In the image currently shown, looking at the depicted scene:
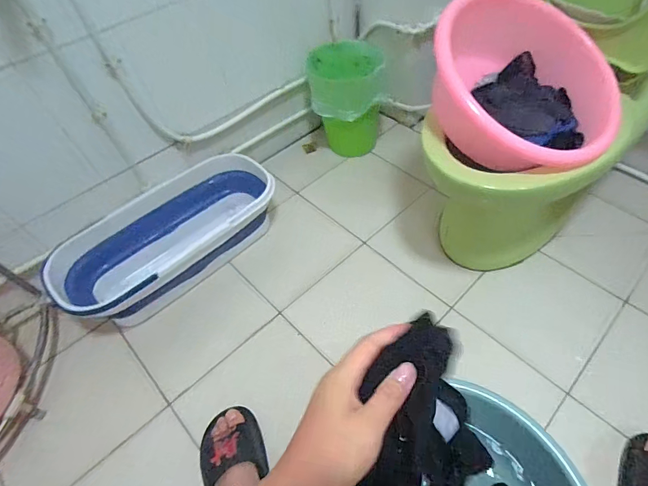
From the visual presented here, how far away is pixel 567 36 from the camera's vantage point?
730 mm

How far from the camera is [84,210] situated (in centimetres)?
101.1

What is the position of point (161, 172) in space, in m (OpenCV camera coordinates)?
(-0.430, -0.189, 1.092)

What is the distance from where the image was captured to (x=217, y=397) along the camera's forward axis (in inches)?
34.98

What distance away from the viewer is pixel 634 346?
2.645 feet

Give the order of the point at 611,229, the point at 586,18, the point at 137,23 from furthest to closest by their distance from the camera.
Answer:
the point at 611,229 → the point at 137,23 → the point at 586,18

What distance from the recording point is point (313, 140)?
1.39 m

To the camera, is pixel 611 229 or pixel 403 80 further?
pixel 403 80

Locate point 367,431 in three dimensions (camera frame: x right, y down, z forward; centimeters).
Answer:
(3.3, 13.8, 28.1)

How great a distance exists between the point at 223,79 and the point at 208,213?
375 millimetres

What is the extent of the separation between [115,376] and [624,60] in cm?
133.2

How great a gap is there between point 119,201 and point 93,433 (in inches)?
22.04

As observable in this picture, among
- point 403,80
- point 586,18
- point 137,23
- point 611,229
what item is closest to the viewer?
point 586,18

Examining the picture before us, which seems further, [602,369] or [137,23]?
[137,23]

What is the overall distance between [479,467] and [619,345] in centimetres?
45.4

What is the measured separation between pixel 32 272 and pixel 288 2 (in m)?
0.96

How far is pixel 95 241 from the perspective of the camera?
1.03m

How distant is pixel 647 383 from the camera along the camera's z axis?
78.9cm

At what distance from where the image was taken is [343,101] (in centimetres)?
112.9

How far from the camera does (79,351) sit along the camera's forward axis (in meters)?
0.98

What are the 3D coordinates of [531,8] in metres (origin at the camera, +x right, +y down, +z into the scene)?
(0.429, -0.483, 0.749)

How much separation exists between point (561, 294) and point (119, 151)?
115.3 cm

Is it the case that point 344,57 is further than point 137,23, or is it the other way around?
point 344,57
